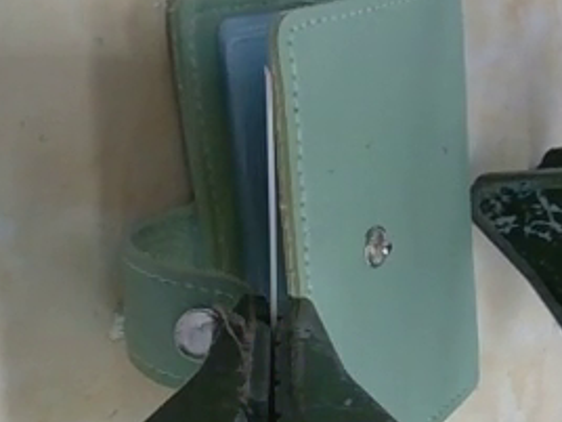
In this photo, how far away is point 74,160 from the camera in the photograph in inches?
6.57

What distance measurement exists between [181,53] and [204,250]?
1.54 inches

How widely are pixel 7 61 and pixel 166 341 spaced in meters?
0.058

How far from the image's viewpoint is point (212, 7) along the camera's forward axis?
0.178m

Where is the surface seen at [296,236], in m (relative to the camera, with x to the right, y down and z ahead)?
(0.003, 0.005, 0.167)

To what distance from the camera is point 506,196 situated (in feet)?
0.752

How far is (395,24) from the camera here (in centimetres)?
18.2

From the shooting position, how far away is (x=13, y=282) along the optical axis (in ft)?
0.529

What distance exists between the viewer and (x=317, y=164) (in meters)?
0.169

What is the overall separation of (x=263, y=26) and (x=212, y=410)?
91 mm

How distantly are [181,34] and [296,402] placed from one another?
9.2 cm

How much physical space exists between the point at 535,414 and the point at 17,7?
0.691 ft

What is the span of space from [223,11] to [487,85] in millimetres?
101

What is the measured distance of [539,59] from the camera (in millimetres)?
267

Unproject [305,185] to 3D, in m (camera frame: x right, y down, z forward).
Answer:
(0.004, -0.005, 0.167)

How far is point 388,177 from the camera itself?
0.186 meters

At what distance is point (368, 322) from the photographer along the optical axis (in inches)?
7.38

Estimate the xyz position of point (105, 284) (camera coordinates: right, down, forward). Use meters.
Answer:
(-0.034, 0.014, 0.175)
